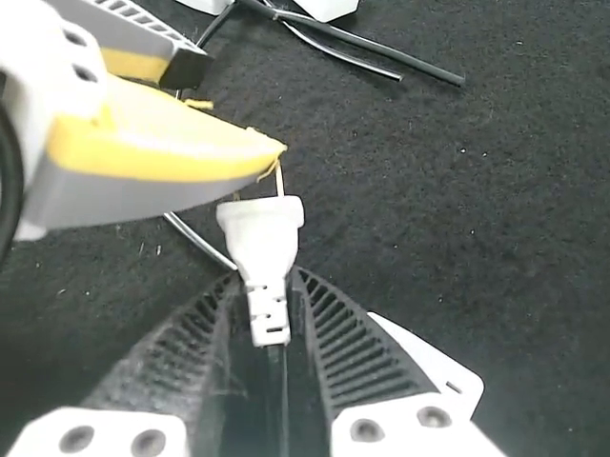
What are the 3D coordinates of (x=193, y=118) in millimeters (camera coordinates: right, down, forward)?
(-26, -26, 107)

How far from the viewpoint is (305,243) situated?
195 mm

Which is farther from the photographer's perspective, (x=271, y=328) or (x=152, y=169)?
(x=271, y=328)

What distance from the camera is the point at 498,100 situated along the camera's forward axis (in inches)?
9.28

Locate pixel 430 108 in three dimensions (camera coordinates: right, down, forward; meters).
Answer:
(0.070, -0.061, 0.231)

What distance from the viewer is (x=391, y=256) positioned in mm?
193

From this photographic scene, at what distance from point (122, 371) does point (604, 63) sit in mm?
297

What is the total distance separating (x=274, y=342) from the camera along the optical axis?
0.117 metres

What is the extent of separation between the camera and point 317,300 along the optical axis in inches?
4.54

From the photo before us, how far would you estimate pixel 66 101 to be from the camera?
7.6 centimetres

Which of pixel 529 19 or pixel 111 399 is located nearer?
pixel 111 399

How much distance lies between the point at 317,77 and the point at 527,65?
12.1 cm

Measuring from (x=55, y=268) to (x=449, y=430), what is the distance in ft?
0.566

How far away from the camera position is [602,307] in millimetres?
187

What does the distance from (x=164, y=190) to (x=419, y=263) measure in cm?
13.1

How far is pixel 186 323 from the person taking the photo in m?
0.101

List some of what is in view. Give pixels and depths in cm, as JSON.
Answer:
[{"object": "white two-prong plug", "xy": [259, 239], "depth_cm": 12.0}]

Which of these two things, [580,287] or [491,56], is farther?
[491,56]
